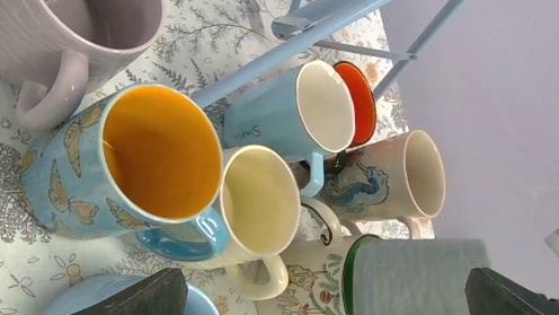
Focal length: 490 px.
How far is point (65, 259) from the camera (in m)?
0.34
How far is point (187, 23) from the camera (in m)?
0.46
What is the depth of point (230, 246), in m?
0.37
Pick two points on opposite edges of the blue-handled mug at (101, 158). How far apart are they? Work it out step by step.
True span ≈ 12.6 cm
Endpoints: (29, 146), (221, 178)
Apparent span = √((221 - 29)² + (178 - 146)²) = 195 px
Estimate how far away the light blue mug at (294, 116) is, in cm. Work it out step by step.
True span ≈ 9.2 cm
Endpoints: (273, 149), (329, 64)
Apparent span = √((329 - 273)² + (149 - 64)²) = 102 px
Depth = focal length · true span / apparent span = 490 · 9.2 / 102 = 44.2 cm
